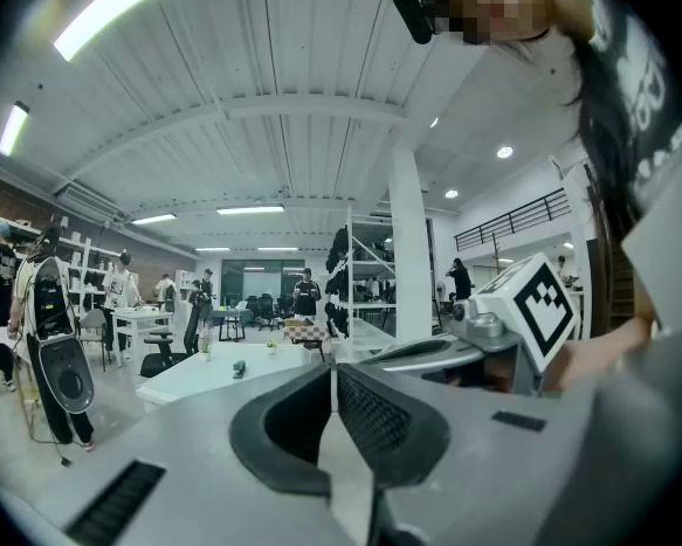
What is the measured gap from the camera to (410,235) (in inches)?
61.07

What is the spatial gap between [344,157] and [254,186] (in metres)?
1.619

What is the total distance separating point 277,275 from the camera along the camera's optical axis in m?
5.070

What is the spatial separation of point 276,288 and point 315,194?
309.1 cm

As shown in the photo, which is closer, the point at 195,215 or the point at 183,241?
the point at 195,215

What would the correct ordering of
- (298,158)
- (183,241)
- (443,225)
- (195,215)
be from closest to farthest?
1. (298,158)
2. (195,215)
3. (183,241)
4. (443,225)

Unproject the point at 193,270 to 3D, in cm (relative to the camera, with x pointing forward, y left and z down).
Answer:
(443.5, 454.9, -8.2)

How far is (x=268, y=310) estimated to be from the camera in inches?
205.85

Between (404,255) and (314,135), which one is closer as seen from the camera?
(404,255)

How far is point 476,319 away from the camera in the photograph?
13.0 cm

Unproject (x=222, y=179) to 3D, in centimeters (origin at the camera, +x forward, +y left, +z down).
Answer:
(235.0, 192.7, -156.2)

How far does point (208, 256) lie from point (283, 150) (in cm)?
432.5

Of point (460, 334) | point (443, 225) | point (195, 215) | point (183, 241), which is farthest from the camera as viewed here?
point (443, 225)

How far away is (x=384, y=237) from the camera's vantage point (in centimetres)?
221.8

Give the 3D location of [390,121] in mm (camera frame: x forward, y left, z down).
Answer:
(1329, -478, -1422)

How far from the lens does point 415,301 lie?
4.886ft

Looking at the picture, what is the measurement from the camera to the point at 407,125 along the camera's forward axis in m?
1.366

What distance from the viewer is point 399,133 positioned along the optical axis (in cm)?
150.4

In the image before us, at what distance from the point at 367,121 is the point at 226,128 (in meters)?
1.614

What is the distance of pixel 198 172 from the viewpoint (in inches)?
80.59

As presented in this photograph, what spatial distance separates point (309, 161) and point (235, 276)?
4106mm

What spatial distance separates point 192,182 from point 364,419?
3.716 meters

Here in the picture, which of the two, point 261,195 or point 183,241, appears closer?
point 261,195
